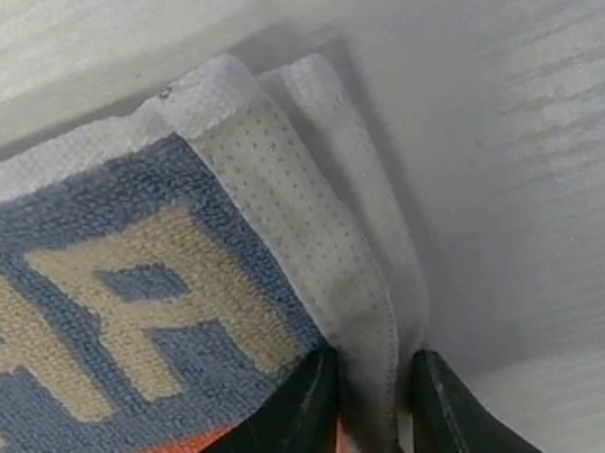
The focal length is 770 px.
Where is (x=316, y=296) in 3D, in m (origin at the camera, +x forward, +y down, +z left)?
(0.136, 0.013, -0.003)

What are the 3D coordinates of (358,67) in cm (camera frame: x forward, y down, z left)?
(12.5, -2.6, -0.9)

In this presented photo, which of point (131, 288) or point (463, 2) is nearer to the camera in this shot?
point (463, 2)

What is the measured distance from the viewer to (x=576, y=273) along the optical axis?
0.451ft

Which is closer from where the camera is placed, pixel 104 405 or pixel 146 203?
pixel 146 203

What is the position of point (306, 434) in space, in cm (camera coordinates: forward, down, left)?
(9.9, 2.7, -0.1)

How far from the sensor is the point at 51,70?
13.1 cm

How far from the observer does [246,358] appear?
14.3 cm

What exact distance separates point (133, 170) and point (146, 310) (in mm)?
27

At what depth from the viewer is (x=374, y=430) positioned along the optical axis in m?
0.15

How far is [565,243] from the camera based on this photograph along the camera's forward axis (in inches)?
5.32

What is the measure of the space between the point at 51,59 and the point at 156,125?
0.02 meters

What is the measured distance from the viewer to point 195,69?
0.13 metres

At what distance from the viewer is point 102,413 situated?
0.15 metres

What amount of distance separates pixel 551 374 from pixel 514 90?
0.195 ft

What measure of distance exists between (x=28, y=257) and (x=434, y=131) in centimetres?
7.4

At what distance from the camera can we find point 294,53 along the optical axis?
12.6 centimetres

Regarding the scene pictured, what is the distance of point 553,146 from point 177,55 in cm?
6.4

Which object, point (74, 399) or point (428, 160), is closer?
point (428, 160)

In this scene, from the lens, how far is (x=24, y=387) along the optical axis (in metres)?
0.15
